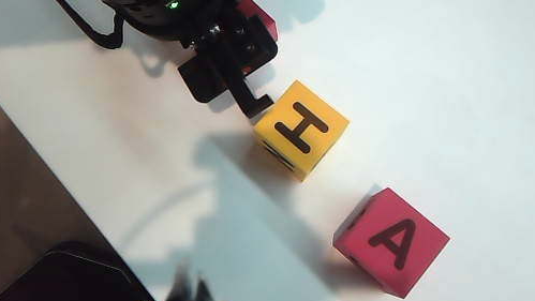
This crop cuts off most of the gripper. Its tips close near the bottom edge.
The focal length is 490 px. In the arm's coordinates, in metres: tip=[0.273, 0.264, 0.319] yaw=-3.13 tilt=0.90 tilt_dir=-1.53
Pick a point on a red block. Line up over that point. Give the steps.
Red block: at (390, 241)
Where the gripper would land: (245, 281)
Offset right in the picture: about 0.096 m
Offset up in the picture: about 0.027 m
Picture right, in the arm's axes = (cos(yaw), sin(yaw)) = (cos(-3.13), sin(-3.13)) = (-1.000, -0.012)
Picture up, in the arm's axes = (-sin(yaw), cos(yaw)) = (0.012, -1.000)
Move = offset right * picture right + offset up * picture up = 0.096 * (-1.000, -0.012) + 0.027 * (0.012, -1.000) = (-0.096, -0.028) m
New position = tip + move = (0.273, 0.264) + (-0.096, -0.028) = (0.177, 0.236) m
Distance to move = sqrt((-0.096)^2 + (-0.028)^2) = 0.100 m
Lined up before the move (within 0.02 m)? 0.100 >= 0.02, so no
